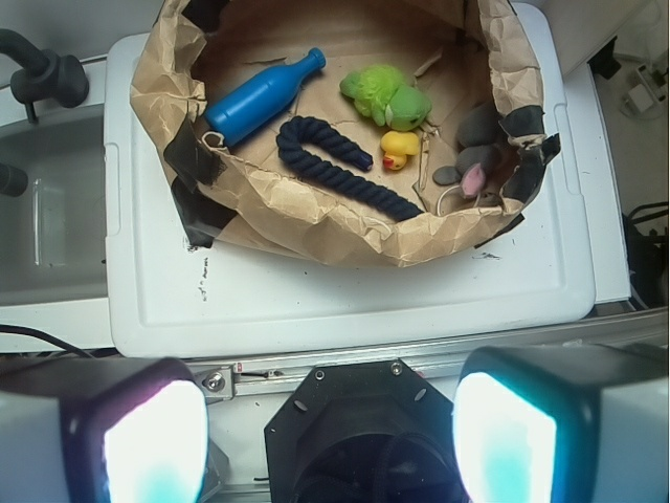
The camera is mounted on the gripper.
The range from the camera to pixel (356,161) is 29 cm.
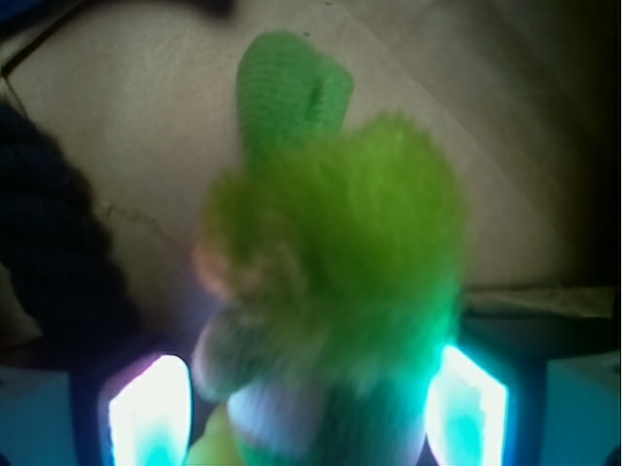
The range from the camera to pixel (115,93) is 8 cm.
